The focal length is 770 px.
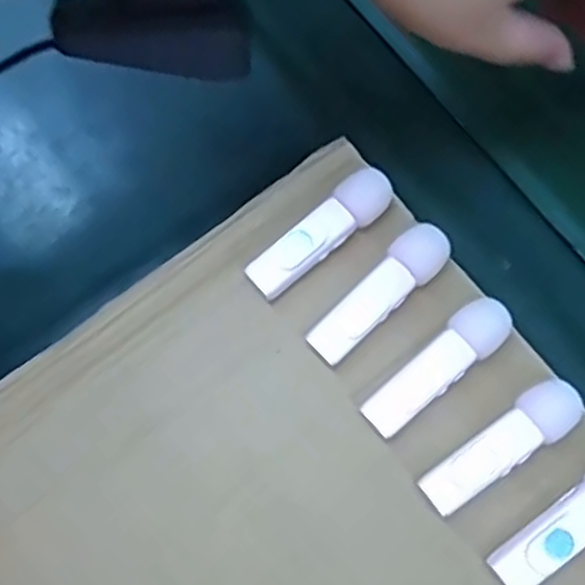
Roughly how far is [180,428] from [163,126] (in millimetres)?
170

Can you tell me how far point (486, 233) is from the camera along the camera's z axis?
1.185 feet

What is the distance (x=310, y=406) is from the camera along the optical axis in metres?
0.295

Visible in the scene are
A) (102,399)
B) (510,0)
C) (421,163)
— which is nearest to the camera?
(510,0)

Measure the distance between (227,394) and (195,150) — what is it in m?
0.156

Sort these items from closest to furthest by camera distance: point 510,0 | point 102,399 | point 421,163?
point 510,0, point 102,399, point 421,163

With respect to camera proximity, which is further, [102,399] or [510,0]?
[102,399]

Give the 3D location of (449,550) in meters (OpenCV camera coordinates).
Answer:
(0.056, 0.092, 0.274)

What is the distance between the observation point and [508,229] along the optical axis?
0.365 meters

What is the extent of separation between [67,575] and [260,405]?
3.68 inches

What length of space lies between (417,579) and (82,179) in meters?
0.254

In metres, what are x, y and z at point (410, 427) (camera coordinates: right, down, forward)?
(0.044, 0.050, 0.286)

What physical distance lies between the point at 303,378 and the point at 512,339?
80 millimetres

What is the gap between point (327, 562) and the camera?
0.903 ft

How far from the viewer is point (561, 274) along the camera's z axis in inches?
14.11

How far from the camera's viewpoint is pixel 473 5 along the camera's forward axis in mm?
265

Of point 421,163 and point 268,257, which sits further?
point 421,163

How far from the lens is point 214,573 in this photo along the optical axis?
0.275 m

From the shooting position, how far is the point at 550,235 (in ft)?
1.209

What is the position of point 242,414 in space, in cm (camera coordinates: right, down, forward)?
(-1.9, 4.7, 29.8)

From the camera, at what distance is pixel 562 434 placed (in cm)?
27.5

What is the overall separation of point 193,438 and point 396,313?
92 mm

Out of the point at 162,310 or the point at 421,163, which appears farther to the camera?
the point at 421,163
